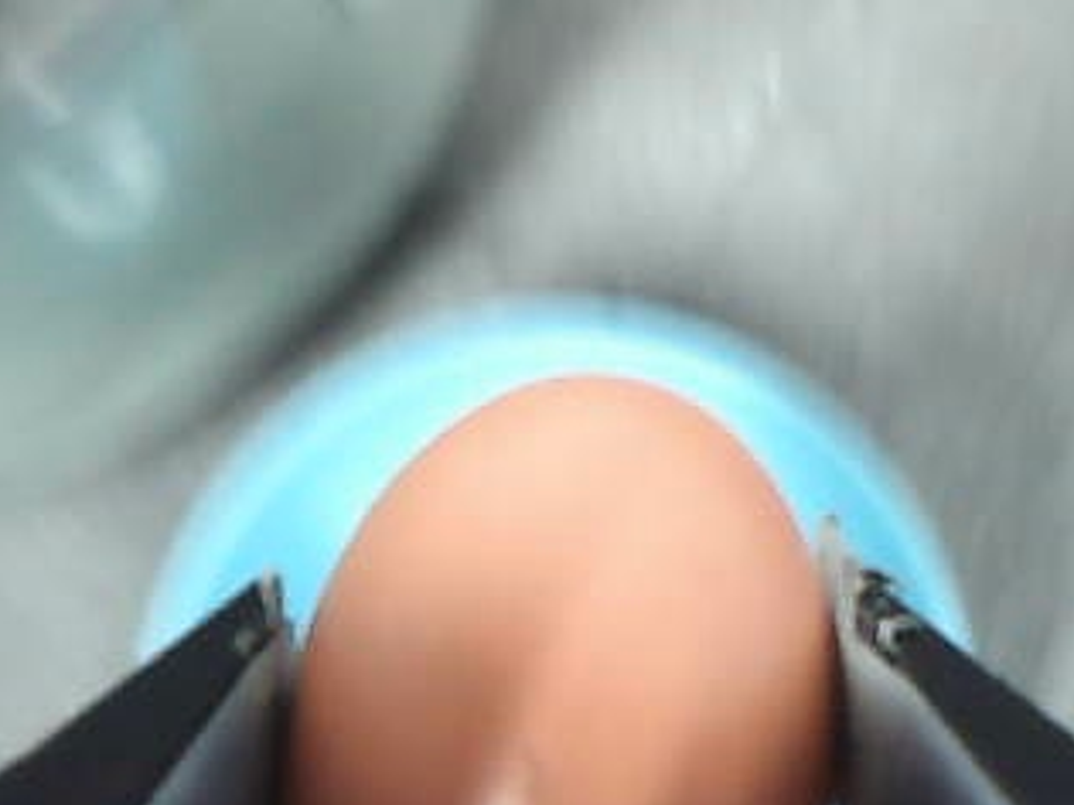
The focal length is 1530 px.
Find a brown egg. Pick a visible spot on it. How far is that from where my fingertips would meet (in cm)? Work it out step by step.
Where the fingertips would meet: at (561, 615), depth ≈ 13.4 cm
Brown egg: at (560, 765), depth ≈ 10.0 cm
Forward = object depth - fingertip depth = 10.0 - 13.4 = -3.4 cm
Right of the fingertips ≈ 0.0 cm
Down from the fingertips ≈ 0.3 cm
Distance = √(forward² + right² + down²) = √((-3.4)² + 0.0² + 0.3²) = 3.4 cm
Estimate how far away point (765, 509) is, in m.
0.121
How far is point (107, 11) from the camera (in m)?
0.169
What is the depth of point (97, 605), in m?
0.285
